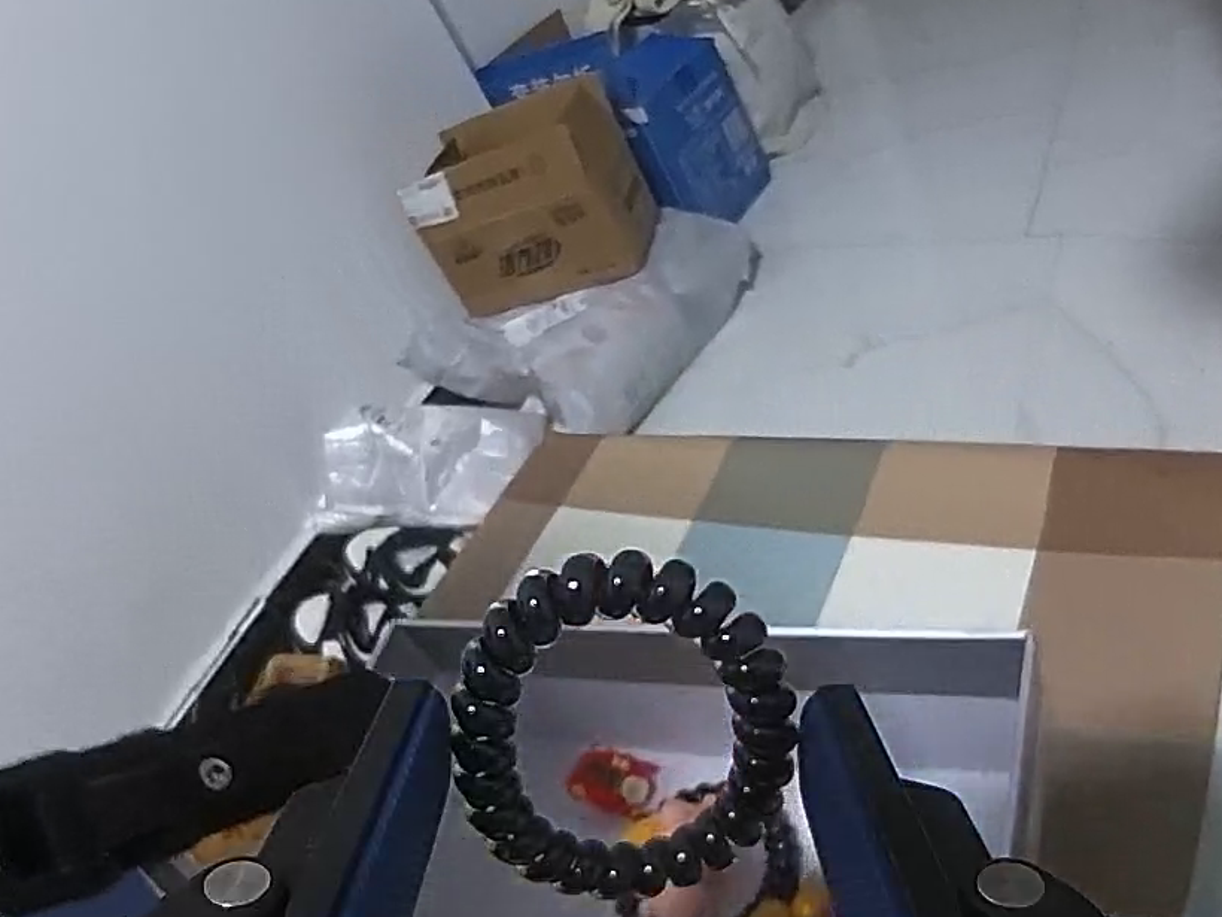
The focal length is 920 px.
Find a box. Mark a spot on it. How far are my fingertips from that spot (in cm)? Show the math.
Where the fingertips would meet: at (635, 722), depth: about 12.9 cm
Box: at (532, 202), depth: about 108.7 cm
Ahead = object depth - fingertip depth = 108.7 - 12.9 = 95.8 cm
Right of the fingertips: about -11.7 cm
Down from the fingertips: about -36.1 cm
Straight-line distance = sqrt(ahead^2 + right^2 + down^2) = sqrt(95.8^2 + (-11.7)^2 + (-36.1)^2) = 103.0 cm
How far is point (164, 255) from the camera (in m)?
0.95
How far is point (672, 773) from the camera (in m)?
0.26
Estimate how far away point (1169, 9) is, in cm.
137.7
